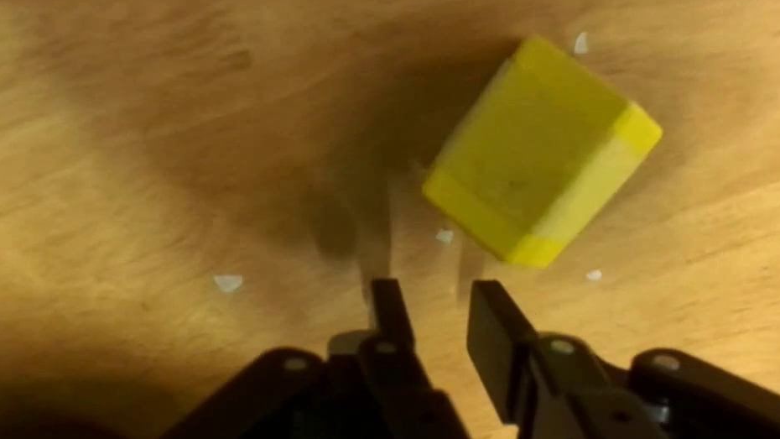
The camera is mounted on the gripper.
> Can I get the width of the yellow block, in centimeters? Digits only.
4
